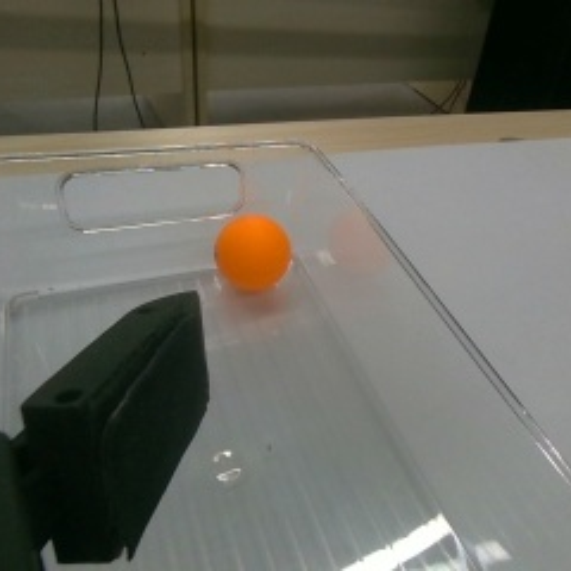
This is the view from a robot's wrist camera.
How much jaw opening does the ball require? I need it in centimetres. Round it. Number only. -> 4
